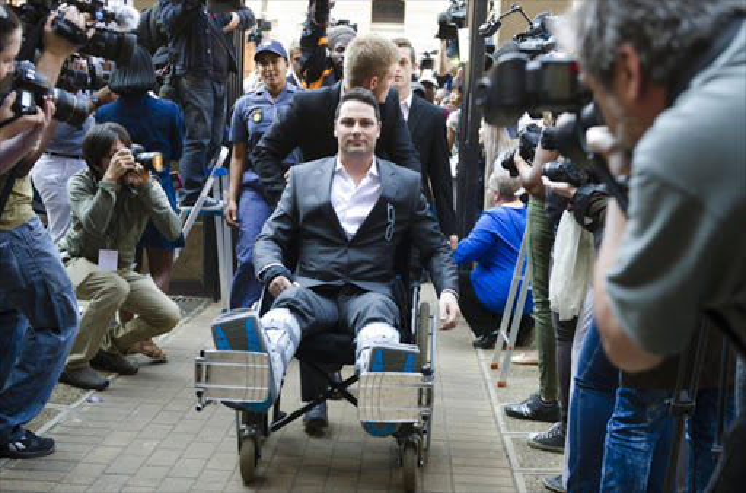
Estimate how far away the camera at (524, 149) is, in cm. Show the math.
Endpoints: (541, 126), (509, 175)
Actual span ~ 27.7 cm
Span in the image = sqrt((541 - 509)**2 + (175 - 126)**2) = 59 px
Focal length ~ 890 px
Depth = focal length * actual span / span in the image = 890 * 27.7 / 59 = 417.8 cm
